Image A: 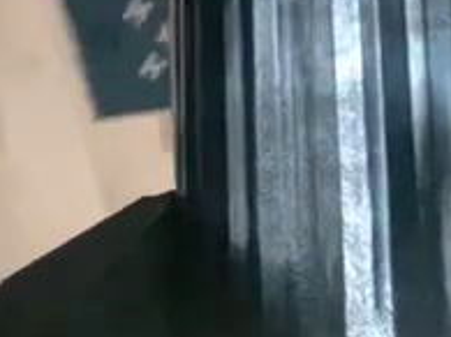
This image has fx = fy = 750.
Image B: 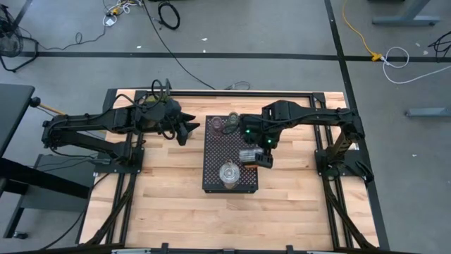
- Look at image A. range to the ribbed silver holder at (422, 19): 8.0 centimetres
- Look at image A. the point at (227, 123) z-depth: 9.3 centimetres
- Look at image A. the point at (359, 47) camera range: 8.2 centimetres
